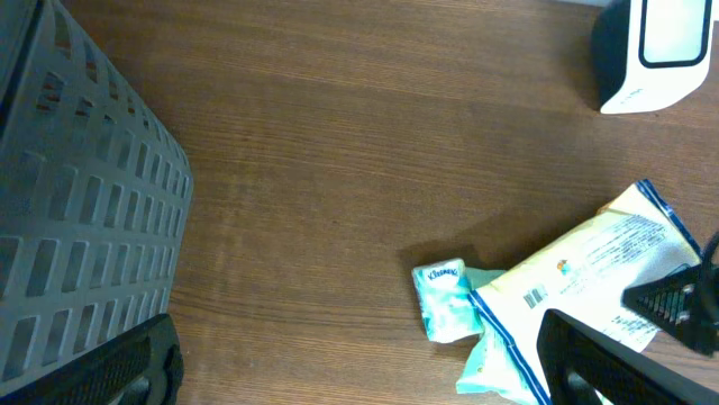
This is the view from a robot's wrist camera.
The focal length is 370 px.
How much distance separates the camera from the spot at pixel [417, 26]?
44.3 cm
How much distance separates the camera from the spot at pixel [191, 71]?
42.0 cm
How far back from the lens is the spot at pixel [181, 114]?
41.0 cm
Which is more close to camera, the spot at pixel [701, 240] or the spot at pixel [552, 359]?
the spot at pixel [552, 359]
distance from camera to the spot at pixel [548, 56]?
44.4 cm
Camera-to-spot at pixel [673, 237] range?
35.5 cm
